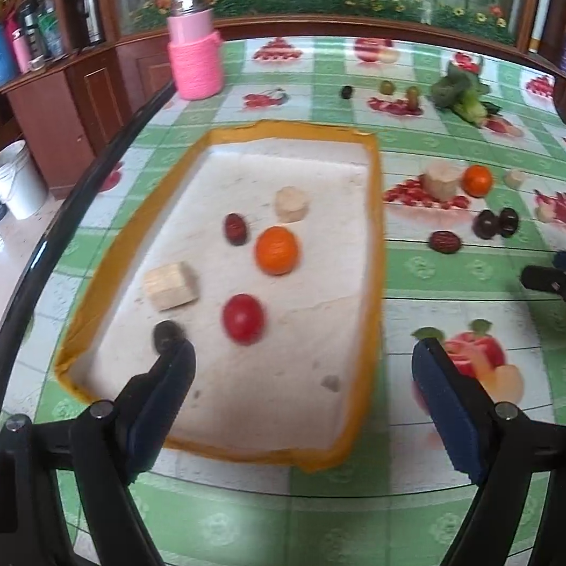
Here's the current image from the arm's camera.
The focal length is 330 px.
If the robot picked up the tomato @ column 243, row 317, would it need to carry it left or right to reach the dark round fruit @ column 485, row 228?
1: right
2: left
1
Is the tomato @ column 243, row 317 narrow enough for the robot's fingers, which open to 6 centimeters?
1: Yes
2: No
1
Is the tomato @ column 243, row 317 down or up from the dark round fruit @ column 485, row 228, going by the image?
1: up
2: down
2
